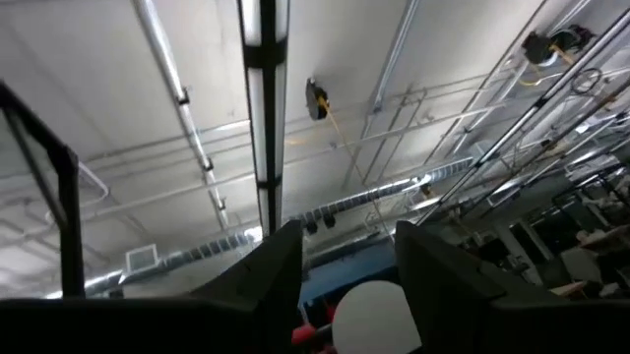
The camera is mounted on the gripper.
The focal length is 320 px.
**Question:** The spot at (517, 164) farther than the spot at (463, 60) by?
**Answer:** 2.12 metres

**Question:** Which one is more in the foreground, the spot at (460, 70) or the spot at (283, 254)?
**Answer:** the spot at (283, 254)

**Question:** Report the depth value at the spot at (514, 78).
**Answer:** 3.93 metres

